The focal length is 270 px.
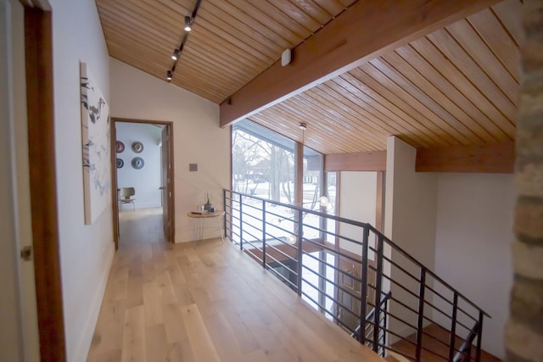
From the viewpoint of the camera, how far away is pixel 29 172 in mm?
1214

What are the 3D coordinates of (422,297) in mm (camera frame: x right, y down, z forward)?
(1261, 975, 2273)

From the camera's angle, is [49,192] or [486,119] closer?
[49,192]

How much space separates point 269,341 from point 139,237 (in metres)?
3.54

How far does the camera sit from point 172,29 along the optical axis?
2.73 meters

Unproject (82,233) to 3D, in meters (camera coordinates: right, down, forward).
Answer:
(-1.31, 0.36, 1.89)

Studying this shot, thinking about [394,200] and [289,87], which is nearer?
[289,87]

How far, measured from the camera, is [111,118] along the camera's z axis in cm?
392

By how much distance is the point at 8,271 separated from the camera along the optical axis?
1.17 m

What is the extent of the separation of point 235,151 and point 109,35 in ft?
8.74

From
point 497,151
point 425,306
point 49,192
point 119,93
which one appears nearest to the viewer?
point 49,192

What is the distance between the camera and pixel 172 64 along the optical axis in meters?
3.63

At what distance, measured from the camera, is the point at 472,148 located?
362 cm

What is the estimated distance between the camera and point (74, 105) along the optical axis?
1.71 meters

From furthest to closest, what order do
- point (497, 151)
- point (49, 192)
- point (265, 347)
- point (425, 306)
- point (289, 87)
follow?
point (425, 306)
point (497, 151)
point (289, 87)
point (265, 347)
point (49, 192)

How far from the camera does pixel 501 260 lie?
4.02 m

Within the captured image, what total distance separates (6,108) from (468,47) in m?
2.81

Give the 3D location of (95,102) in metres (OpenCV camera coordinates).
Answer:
(-1.46, -0.65, 2.27)

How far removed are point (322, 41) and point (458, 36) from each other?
3.14 ft

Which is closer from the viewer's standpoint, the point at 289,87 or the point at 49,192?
the point at 49,192

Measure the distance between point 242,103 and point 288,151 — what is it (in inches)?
101

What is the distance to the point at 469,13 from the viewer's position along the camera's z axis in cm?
128

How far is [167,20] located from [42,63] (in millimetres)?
1699
